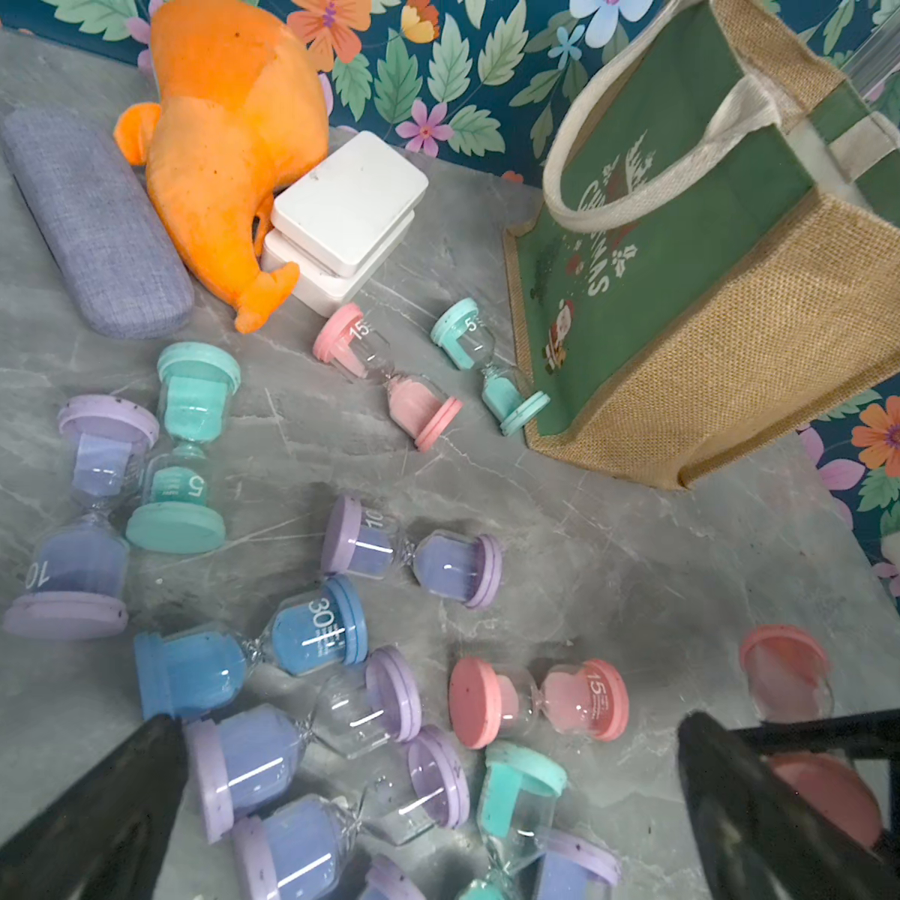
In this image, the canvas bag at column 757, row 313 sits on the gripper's right.
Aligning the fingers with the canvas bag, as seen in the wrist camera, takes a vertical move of 2.2 cm up.
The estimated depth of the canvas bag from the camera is 29.8 cm.
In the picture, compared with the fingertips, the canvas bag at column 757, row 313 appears higher.
